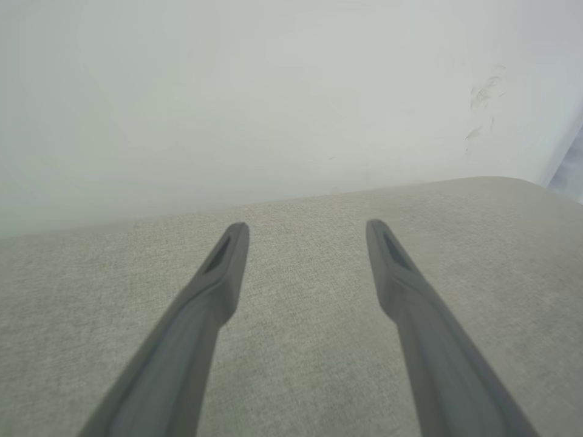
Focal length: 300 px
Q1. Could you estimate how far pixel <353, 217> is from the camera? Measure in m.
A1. 0.320

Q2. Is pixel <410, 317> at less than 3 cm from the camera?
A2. no

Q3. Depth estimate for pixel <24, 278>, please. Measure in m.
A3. 0.229

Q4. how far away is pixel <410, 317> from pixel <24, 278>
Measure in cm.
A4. 27.3

